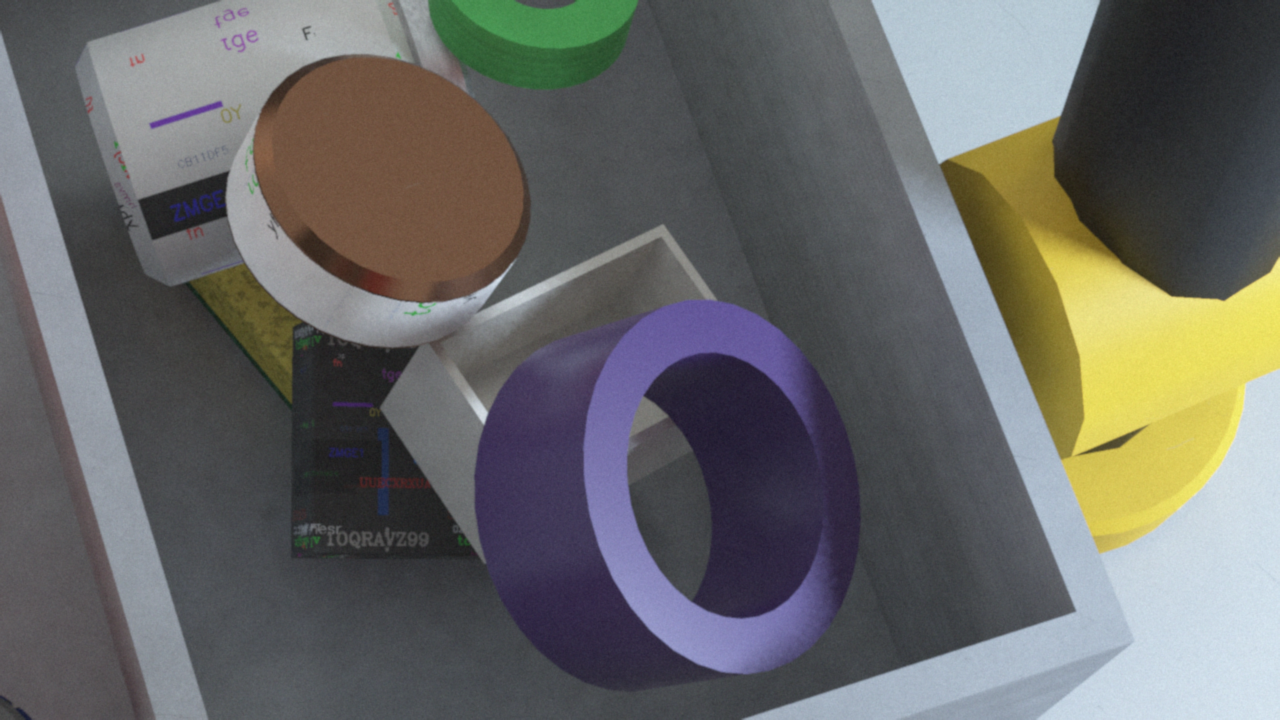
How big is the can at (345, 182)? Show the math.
Actual size: about 8.3 cm
Edges: (252, 127), (502, 276)
Apparent size = sqrt((502 - 252)^2 + (276 - 127)^2) = 291 px
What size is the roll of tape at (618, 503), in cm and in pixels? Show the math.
Actual size: about 11.6 cm
Edges: (478, 527), (854, 464)
Apparent size = sqrt((854 - 478)^2 + (527 - 464)^2) = 381 px
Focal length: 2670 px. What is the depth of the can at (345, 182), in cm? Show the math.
Distance from the camera = focal length * actual size / apparent size = 2670 * 8.3 / 291 = 76.2 cm
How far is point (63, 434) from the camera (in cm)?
78.1
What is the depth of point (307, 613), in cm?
87.9
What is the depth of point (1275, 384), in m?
0.962
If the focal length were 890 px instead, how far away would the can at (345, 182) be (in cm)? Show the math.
Distance from the camera = focal length * actual size / apparent size = 890 * 8.3 / 291 = 25.4 cm
